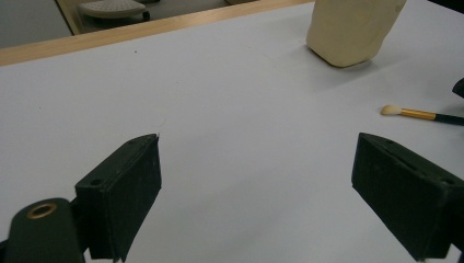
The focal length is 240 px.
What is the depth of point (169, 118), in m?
0.251
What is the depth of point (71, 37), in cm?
39.5
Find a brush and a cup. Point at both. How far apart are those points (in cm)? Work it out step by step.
Brush: at (416, 114), depth ≈ 25.8 cm
Cup: at (352, 27), depth ≈ 27.3 cm
Gap in the image plane ≈ 11.9 cm
Depth gap = 27.3 - 25.8 = 1.5 cm
Straight-line distance = √(gap in the image plane² + depth gap²) = √(11.9² + 1.5²) = 12.0 cm
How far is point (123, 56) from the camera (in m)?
0.326
